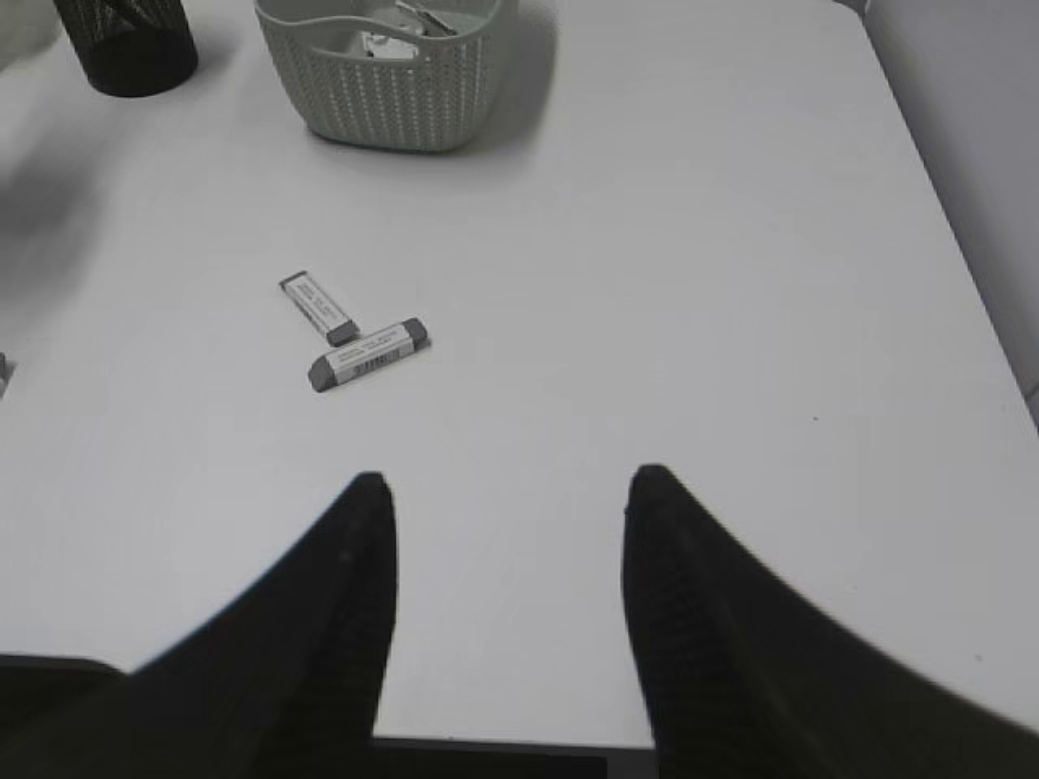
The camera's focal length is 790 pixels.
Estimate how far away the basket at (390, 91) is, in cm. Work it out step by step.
Physical size ≈ 14.0 cm
Edges: (280, 77), (504, 77)
Size in the image = 504 − 280 = 224 px
Depth = focal length × physical size / size in the image = 790 × 14.0 / 224 = 49.4 cm
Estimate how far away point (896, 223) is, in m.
0.50
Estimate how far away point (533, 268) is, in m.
0.47
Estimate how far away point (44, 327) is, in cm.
43.2
